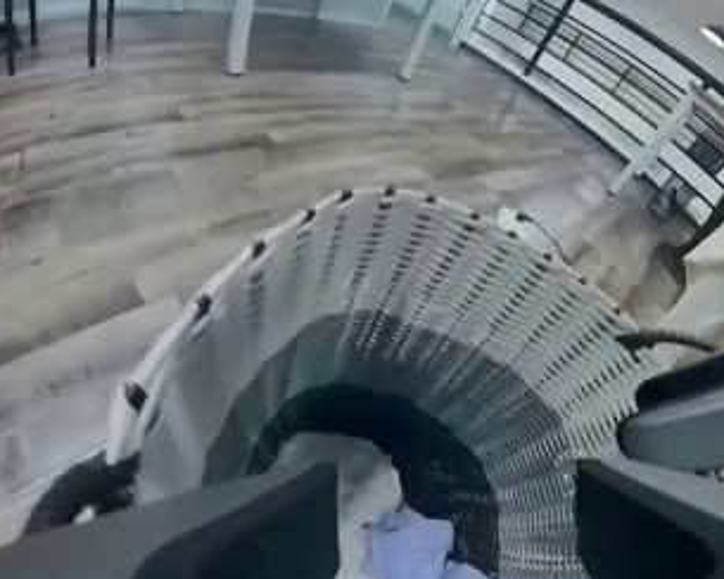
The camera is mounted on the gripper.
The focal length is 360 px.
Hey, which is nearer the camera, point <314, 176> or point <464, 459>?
point <464, 459>
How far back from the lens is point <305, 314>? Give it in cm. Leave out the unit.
32.4
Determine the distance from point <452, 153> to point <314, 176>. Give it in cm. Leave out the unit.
61.1
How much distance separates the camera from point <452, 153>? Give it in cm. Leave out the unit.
127.3
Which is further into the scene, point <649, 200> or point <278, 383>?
point <649, 200>
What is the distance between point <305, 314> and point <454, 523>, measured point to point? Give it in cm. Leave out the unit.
36.5
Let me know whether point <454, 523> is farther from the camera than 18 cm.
yes
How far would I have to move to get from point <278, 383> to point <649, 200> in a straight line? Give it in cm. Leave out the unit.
258.4
